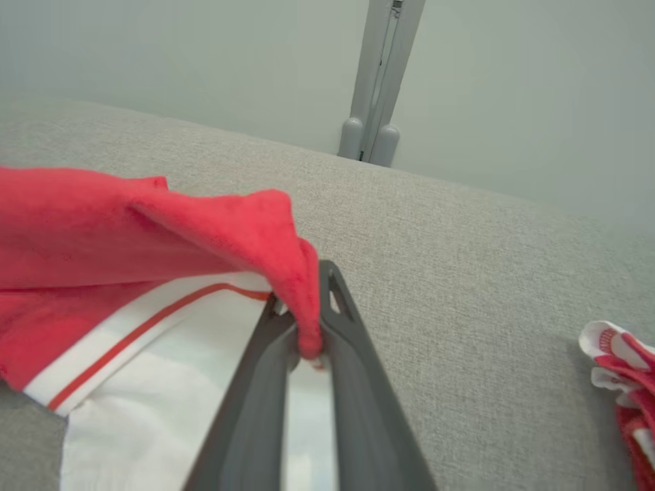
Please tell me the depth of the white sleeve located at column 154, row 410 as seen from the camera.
12.5 centimetres.
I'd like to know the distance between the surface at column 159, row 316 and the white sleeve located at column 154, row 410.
3.7 centimetres.
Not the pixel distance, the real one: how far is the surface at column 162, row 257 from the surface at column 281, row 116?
61.7 centimetres.
